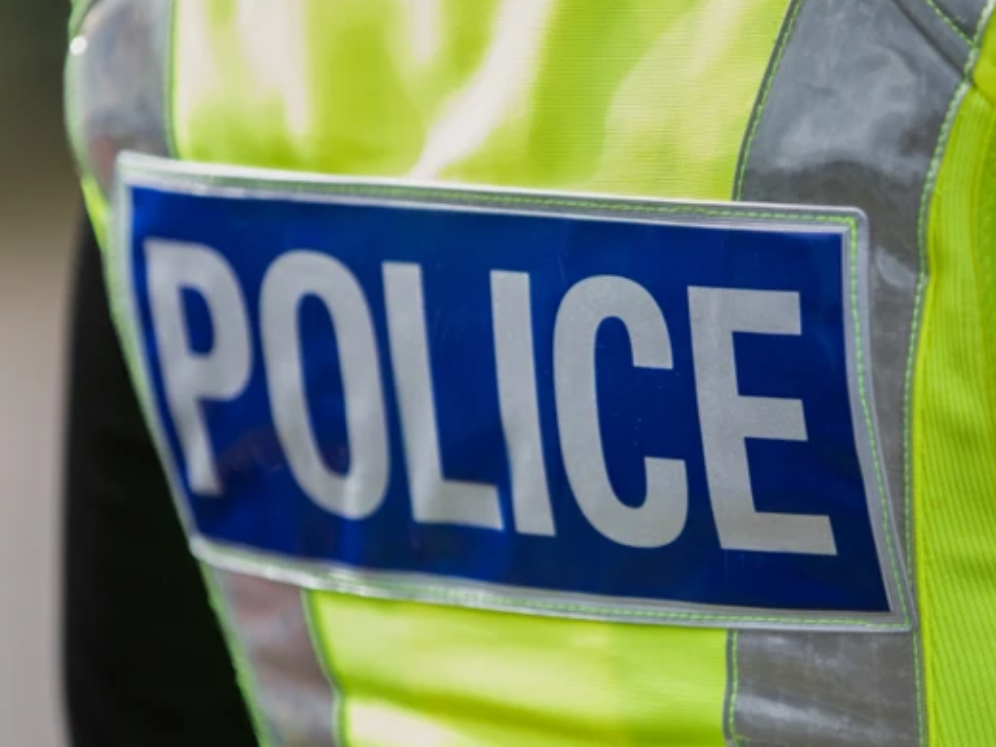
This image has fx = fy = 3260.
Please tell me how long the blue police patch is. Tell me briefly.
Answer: Looks like 22.5 centimeters.
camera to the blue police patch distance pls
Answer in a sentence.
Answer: I'd say 94.0 centimeters.
